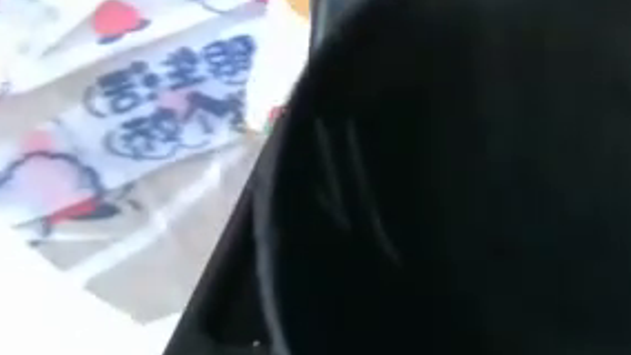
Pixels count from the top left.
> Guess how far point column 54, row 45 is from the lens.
The camera is 39.7 cm from point column 54, row 45.
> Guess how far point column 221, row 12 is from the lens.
The camera is 43.1 cm from point column 221, row 12.
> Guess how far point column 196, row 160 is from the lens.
The camera is 40.3 cm from point column 196, row 160.
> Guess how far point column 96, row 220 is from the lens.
The camera is 38.2 cm from point column 96, row 220.
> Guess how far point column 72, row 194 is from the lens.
The camera is 38.3 cm from point column 72, row 194.
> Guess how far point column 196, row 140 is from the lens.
The camera is 40.4 cm from point column 196, row 140.
